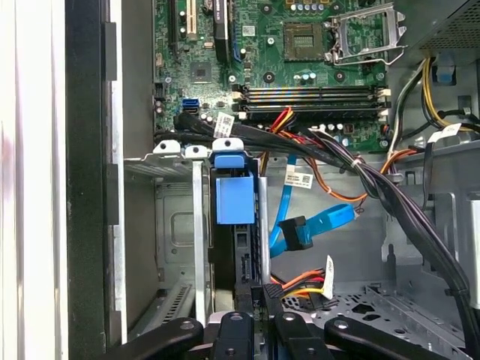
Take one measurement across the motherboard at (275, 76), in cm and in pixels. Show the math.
Actual size ≈ 24.1 cm
Edges: (155, 76), (385, 76)
Apparent size = 385 - 155 = 230 px
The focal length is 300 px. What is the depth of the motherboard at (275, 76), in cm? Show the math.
Depth = focal length * actual size / apparent size = 300 * 24.1 / 230 = 31.4 cm
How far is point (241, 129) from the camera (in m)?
0.24
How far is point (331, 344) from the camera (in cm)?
10.8
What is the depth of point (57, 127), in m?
0.32
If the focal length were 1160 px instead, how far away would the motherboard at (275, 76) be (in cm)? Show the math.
Depth = focal length * actual size / apparent size = 1160 * 24.1 / 230 = 121.5 cm
